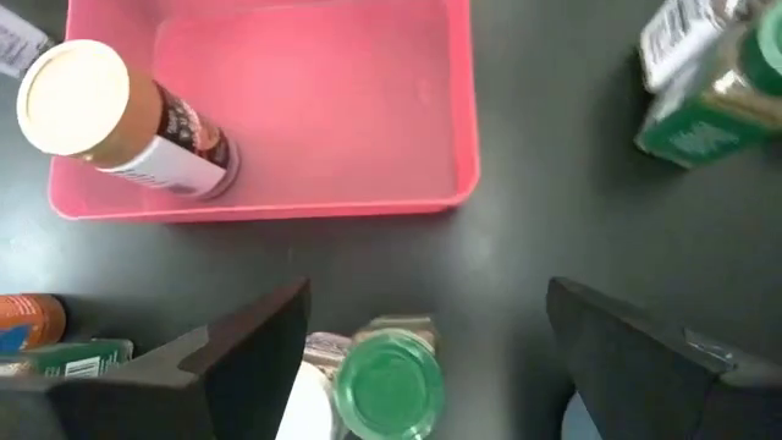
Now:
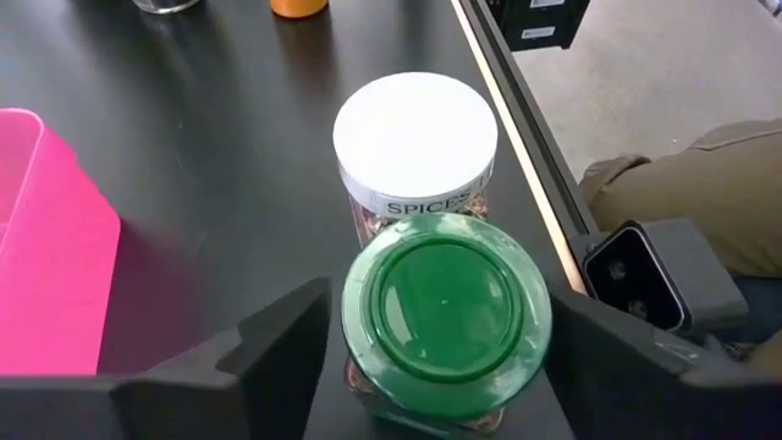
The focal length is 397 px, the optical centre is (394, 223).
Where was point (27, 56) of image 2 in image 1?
out of view
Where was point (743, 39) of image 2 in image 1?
out of view
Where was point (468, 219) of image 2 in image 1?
moved
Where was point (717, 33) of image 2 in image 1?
out of view
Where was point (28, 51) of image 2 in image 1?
out of view
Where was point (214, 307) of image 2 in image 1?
[525, 72]
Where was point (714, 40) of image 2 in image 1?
out of view
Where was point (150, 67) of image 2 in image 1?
out of view
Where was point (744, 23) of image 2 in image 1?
out of view
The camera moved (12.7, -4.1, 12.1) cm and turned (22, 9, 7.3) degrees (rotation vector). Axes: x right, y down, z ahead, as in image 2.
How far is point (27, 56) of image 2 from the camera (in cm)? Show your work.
Match in image 1: out of view, so can't triangulate
Estimated depth ~ 28.5 cm
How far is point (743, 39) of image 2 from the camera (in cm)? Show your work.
Match in image 1: out of view, so can't triangulate
Estimated depth ~ 155.9 cm
